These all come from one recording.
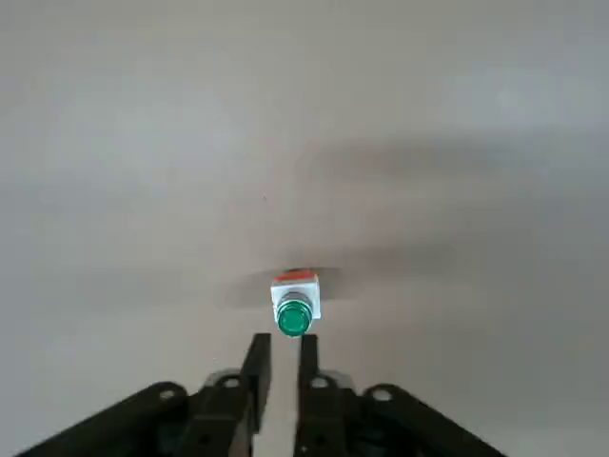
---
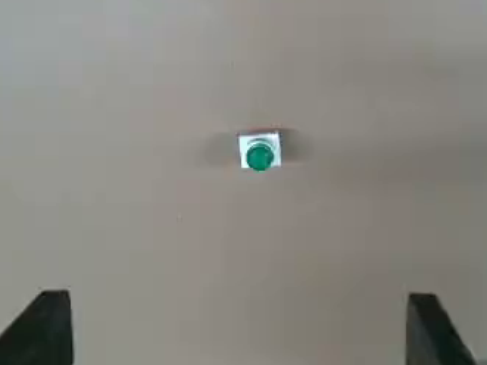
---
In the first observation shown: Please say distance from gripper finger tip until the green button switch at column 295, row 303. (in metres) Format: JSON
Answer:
{"result_m": 0.109}
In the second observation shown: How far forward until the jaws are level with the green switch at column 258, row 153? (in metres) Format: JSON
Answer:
{"result_m": 0.344}
